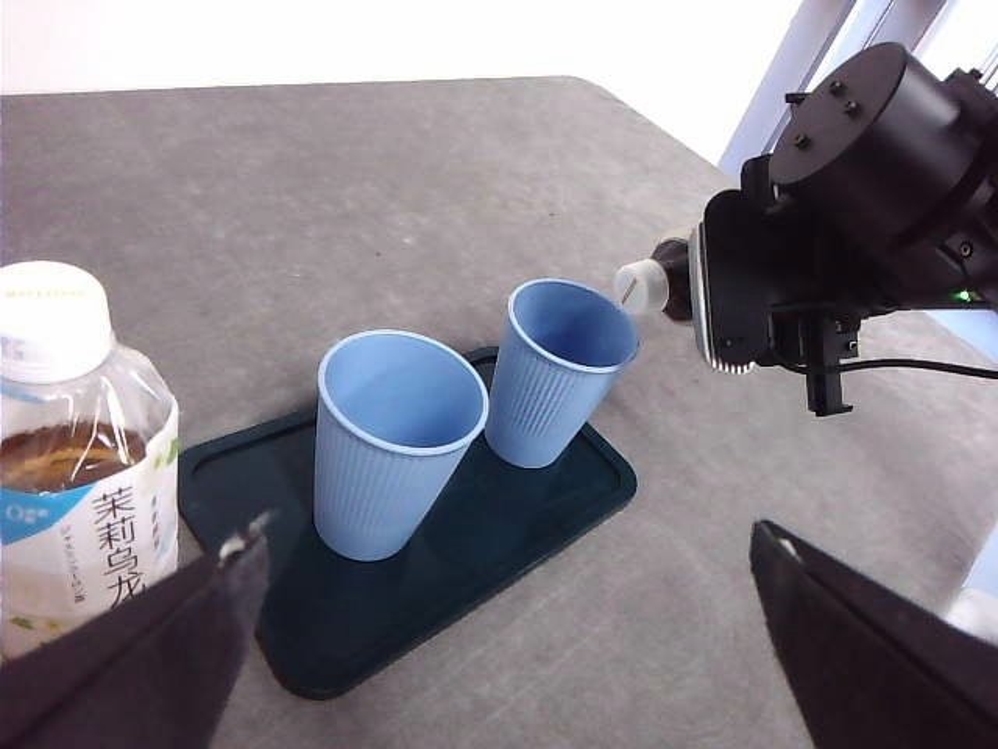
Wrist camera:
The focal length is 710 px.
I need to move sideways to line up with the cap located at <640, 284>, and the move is 75 mm right.
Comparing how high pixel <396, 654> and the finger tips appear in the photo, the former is lower.
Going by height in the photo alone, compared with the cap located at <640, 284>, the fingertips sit lower.
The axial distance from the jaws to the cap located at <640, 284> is 304 mm.
